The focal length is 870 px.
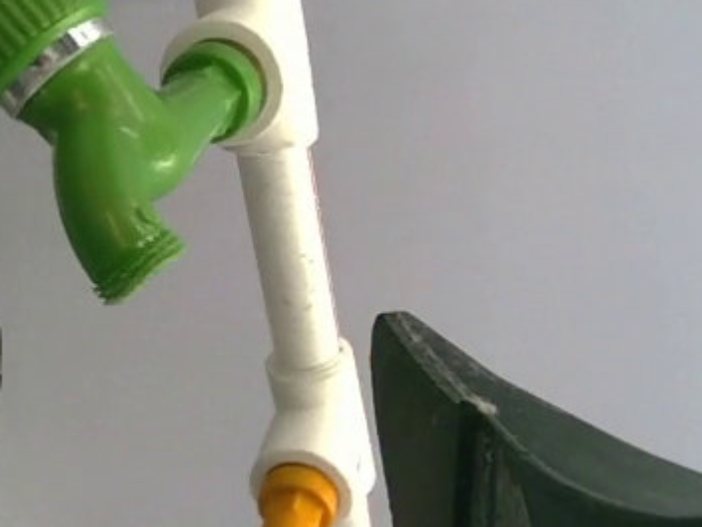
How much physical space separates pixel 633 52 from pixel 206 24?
52.1cm

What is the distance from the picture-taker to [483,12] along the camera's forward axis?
69.0cm

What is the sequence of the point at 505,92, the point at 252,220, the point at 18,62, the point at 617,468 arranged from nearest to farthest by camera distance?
the point at 617,468
the point at 18,62
the point at 252,220
the point at 505,92

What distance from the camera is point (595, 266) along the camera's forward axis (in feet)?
2.272

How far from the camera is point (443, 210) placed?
2.294 ft

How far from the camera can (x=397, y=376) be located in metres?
0.127

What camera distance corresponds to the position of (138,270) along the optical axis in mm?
166

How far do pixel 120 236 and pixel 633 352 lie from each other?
590mm

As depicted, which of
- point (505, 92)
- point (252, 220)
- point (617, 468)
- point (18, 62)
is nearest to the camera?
point (617, 468)

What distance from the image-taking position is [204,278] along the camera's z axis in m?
0.715

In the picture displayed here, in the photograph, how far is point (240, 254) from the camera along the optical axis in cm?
71.2

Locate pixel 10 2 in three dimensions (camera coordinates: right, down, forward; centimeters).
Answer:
(-6.9, -5.3, 16.5)

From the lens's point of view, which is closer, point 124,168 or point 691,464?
point 124,168

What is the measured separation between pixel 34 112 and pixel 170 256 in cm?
4.3

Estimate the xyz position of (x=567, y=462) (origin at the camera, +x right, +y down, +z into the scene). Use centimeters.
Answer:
(1.9, 1.8, 8.2)

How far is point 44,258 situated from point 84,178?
0.595 m

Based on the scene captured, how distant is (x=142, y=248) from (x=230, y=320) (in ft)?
1.817

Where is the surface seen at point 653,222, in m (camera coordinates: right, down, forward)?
(0.223, -0.032, 0.688)

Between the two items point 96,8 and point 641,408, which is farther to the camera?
point 641,408

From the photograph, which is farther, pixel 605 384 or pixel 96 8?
pixel 605 384

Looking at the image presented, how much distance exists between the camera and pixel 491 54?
692 millimetres

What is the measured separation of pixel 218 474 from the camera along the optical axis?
719 mm

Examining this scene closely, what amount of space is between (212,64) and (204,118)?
2.5cm
